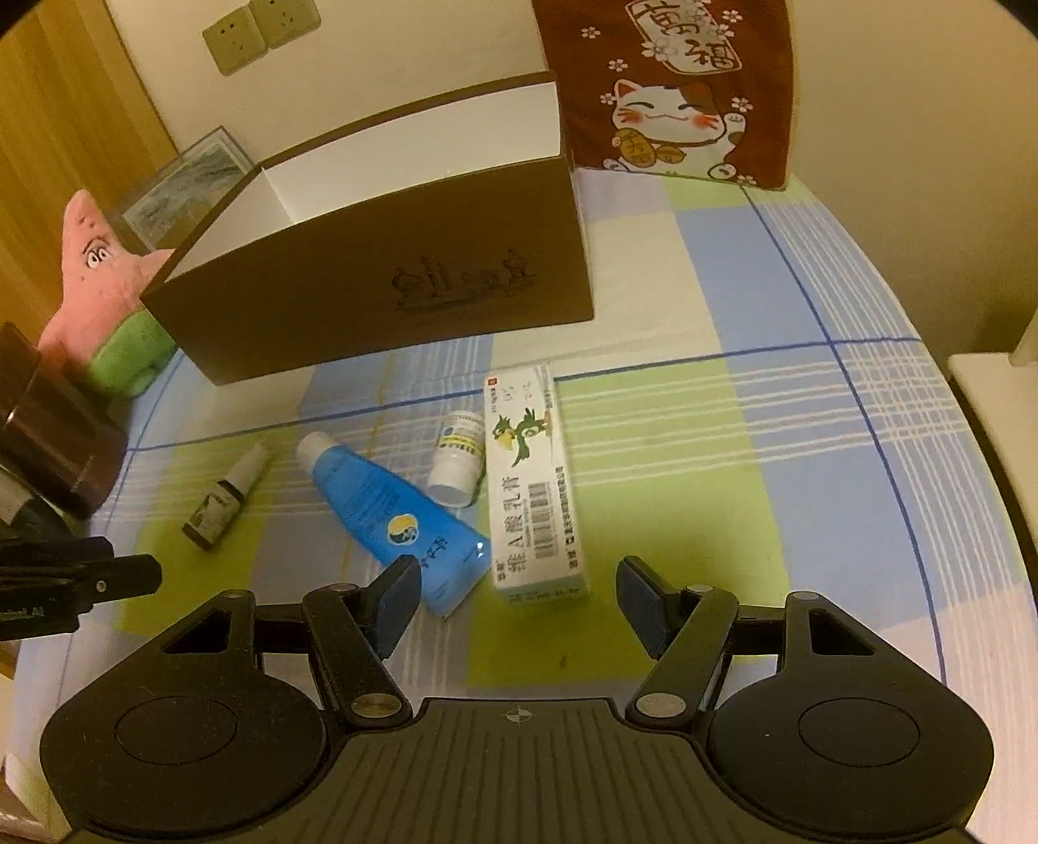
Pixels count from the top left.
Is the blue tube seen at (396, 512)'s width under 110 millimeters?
yes

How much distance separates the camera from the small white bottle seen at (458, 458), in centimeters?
24.7 centimeters

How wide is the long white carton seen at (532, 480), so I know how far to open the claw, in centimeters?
4.0 centimeters

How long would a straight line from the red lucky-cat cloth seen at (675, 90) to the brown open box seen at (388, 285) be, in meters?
0.310 meters

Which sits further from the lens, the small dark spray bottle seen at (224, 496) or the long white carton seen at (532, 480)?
the small dark spray bottle

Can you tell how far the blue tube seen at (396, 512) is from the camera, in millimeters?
244 millimeters

